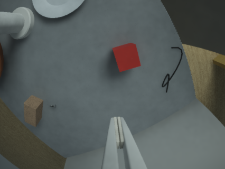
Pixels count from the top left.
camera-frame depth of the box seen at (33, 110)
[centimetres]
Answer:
Approximately 27.1 centimetres
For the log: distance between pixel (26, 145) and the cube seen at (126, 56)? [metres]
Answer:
Approximately 2.404 metres
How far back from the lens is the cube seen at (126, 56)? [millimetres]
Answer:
Approximately 227 millimetres
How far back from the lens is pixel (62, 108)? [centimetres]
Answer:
Approximately 32.9 centimetres
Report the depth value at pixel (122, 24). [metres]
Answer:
Approximately 0.241 metres
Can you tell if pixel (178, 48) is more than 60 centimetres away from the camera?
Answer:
No
